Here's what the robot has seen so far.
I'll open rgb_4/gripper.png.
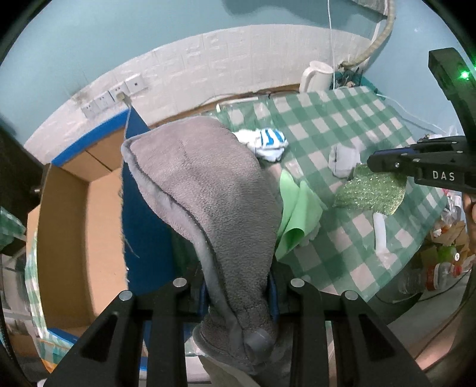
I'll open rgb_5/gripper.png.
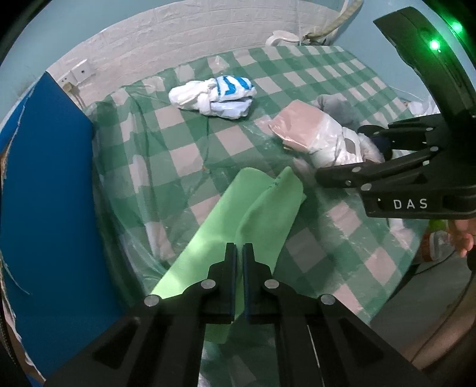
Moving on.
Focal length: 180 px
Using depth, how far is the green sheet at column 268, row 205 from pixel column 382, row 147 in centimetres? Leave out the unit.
12.3

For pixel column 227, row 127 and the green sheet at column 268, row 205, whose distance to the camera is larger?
pixel column 227, row 127

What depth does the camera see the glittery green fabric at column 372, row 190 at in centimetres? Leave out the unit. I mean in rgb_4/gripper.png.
16.1

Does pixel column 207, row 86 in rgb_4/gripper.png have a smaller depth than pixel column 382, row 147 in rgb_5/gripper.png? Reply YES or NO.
NO

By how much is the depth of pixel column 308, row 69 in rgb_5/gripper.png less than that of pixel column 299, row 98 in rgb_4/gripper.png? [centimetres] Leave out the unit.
8.0

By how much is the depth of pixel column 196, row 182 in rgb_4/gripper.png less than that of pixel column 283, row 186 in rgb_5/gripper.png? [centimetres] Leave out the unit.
5.6

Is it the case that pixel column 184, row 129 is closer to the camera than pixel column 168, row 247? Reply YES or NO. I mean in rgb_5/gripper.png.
NO

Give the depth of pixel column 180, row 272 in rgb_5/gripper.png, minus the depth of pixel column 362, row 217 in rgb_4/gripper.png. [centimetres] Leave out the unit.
-12.3

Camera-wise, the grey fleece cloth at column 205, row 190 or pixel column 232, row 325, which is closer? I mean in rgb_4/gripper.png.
pixel column 232, row 325

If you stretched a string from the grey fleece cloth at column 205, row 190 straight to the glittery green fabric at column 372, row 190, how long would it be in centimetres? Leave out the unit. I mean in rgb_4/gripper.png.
17.7

